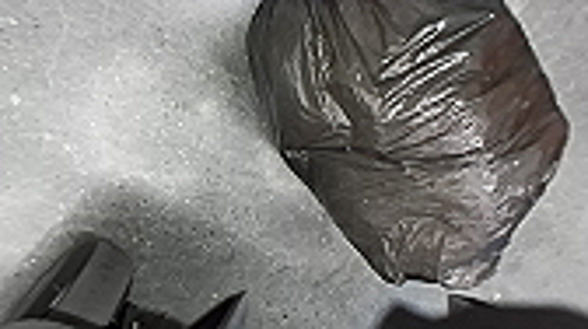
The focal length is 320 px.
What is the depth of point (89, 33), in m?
0.346
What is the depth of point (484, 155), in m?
0.242
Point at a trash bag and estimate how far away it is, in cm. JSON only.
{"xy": [407, 99], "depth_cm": 23.6}
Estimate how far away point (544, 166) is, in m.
0.260
